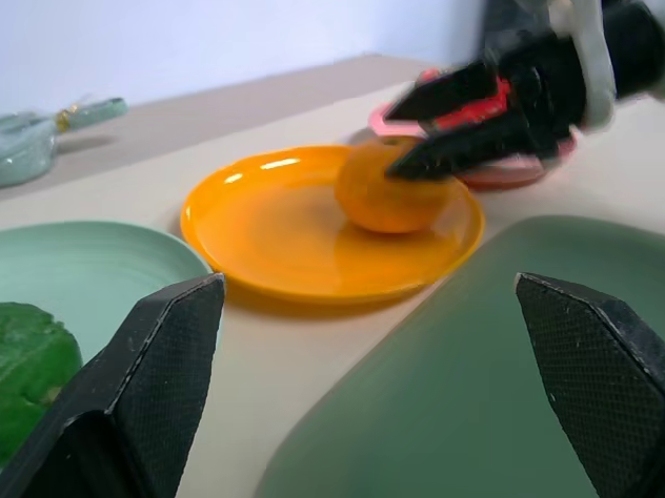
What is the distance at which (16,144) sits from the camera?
0.384m

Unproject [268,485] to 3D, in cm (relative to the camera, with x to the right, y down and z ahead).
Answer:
(-2.2, 8.2, 14.1)

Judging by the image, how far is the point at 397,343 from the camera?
0.658 feet

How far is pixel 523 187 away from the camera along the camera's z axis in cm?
34.4

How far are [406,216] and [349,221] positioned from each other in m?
0.050

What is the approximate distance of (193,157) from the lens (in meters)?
0.405

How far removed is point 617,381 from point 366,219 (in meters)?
0.203

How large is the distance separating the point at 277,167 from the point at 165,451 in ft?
0.997

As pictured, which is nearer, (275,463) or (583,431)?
(583,431)

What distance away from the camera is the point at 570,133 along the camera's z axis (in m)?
0.211

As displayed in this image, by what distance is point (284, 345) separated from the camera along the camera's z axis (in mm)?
201

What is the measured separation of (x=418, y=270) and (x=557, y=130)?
10.3 cm

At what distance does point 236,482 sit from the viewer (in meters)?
0.142

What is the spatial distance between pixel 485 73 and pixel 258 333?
20.8cm

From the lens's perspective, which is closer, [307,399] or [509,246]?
[307,399]

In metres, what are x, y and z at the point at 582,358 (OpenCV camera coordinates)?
(0.046, 0.020, 0.075)

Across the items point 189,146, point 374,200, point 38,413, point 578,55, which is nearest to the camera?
point 38,413

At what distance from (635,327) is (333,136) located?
1.344 feet

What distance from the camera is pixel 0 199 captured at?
335 millimetres

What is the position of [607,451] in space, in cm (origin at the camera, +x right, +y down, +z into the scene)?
(4.6, 3.4, 6.9)

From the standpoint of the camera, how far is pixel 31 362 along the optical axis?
0.145m

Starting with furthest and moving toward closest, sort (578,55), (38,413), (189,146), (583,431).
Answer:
(189,146) → (578,55) → (38,413) → (583,431)

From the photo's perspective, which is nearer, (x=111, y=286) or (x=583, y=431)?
(x=583, y=431)
